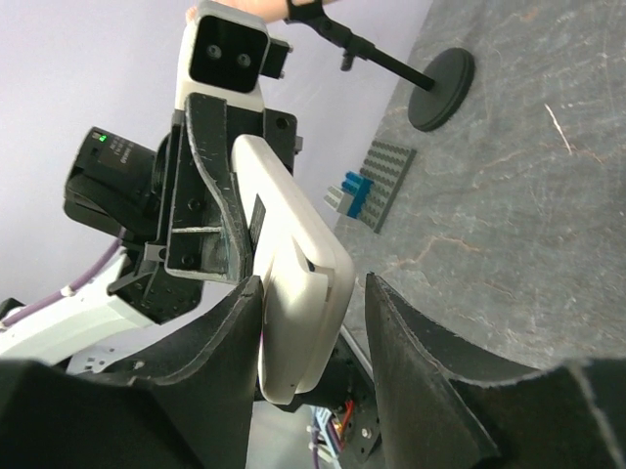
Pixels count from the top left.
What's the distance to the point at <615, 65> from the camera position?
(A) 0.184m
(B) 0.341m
(B)
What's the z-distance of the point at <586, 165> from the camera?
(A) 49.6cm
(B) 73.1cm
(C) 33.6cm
(C)
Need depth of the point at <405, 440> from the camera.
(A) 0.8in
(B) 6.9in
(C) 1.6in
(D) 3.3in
(D)
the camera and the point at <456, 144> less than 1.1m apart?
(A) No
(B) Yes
(B)
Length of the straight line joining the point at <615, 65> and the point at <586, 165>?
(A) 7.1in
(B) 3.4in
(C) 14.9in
(B)
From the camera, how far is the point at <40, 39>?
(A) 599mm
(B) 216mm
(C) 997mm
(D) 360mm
(A)
